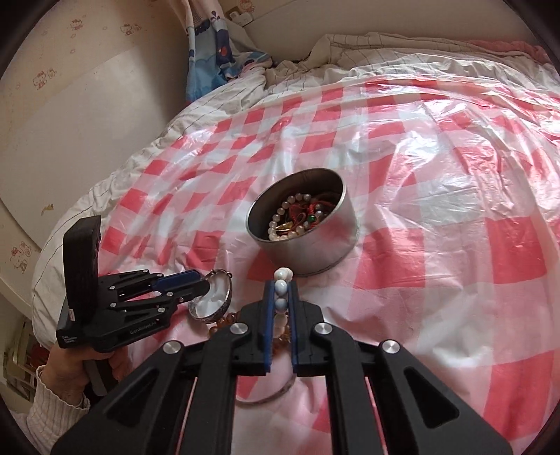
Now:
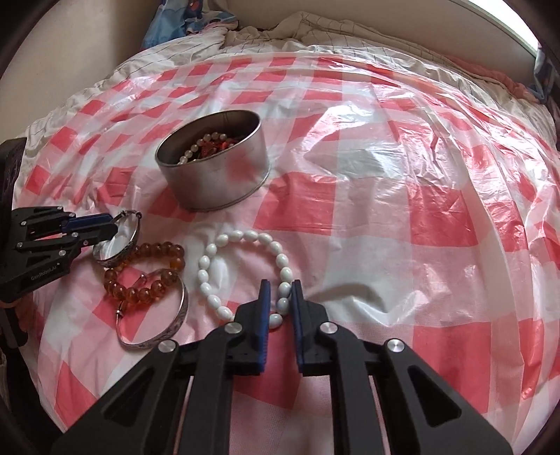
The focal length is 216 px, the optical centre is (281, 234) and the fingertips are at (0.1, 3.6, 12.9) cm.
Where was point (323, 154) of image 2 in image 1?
[407, 204]
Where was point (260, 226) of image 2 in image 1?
[361, 286]
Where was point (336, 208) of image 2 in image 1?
[426, 259]
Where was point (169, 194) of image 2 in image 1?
[265, 259]
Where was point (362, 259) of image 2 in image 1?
[453, 307]
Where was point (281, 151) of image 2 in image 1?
[365, 204]
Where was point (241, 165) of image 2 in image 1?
[336, 230]
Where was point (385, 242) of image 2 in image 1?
[472, 286]
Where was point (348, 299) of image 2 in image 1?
[439, 346]
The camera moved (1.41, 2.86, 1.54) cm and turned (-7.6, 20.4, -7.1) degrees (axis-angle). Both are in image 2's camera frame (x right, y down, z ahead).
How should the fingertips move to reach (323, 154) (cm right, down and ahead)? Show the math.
In image 1: (407, 204)
Lens distortion: too large to triangulate
Depth by eye ≈ 18.0 cm
Right of the camera ≈ 3.8 cm
Down from the camera ≈ -7.1 cm
Offset = (right, down, depth) - fingertips = (3.8, -7.1, 18.0) - (0.1, 3.6, 12.9) = (3.7, -10.7, 5.1) cm
If I closed now, would that point be between the fingertips? no
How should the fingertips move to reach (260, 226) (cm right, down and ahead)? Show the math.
In image 1: (361, 286)
Lens distortion: too large to triangulate
Depth by eye ≈ 15.1 cm
Right of the camera = (x - centre x) × depth / focal length = (260 - 281) × 15.1 / 216 = -1.5 cm
Down from the camera = (y - centre y) × depth / focal length = (226 - 234) × 15.1 / 216 = -0.6 cm
Offset = (right, down, depth) - fingertips = (-1.5, -0.6, 15.1) - (0.1, 3.6, 12.9) = (-1.6, -4.2, 2.2) cm
If I closed now, would that point be between the fingertips? no
